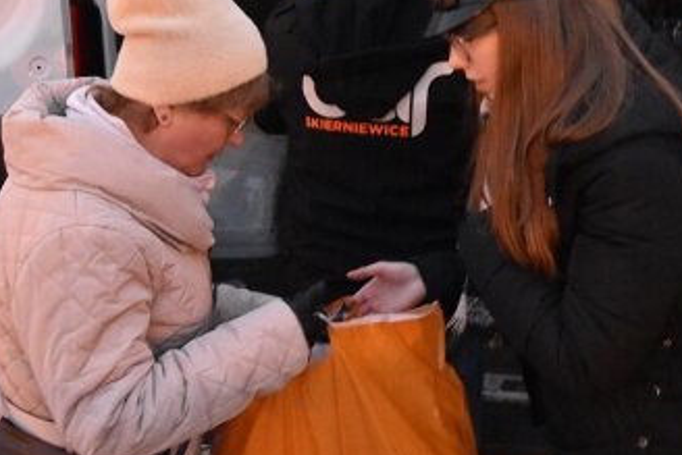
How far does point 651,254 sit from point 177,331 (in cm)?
74

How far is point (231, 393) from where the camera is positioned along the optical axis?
175 centimetres

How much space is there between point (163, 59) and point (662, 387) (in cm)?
94

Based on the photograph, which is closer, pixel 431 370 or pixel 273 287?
pixel 431 370

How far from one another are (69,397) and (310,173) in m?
1.15

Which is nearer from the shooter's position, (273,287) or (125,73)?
(125,73)

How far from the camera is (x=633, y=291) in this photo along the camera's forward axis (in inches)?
66.2

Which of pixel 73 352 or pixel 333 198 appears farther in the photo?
pixel 333 198

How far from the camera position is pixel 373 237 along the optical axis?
262 cm

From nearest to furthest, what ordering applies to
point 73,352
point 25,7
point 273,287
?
1. point 73,352
2. point 25,7
3. point 273,287

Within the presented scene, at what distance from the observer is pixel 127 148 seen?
1.67m

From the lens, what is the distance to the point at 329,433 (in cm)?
196

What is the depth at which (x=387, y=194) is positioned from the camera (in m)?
2.58

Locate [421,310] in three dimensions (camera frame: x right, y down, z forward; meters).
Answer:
(0.14, 0.14, 1.98)

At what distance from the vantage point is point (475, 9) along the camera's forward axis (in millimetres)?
1735

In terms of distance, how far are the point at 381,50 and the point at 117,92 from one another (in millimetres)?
810

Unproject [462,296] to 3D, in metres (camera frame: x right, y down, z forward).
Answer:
(0.25, 0.14, 2.35)

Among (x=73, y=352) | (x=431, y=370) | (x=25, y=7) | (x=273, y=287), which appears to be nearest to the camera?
(x=73, y=352)

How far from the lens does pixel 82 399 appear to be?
163 cm

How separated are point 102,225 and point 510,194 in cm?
64

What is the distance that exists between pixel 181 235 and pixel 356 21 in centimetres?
96

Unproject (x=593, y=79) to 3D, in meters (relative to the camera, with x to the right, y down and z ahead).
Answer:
(0.38, -0.22, 1.70)

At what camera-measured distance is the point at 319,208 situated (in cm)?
266
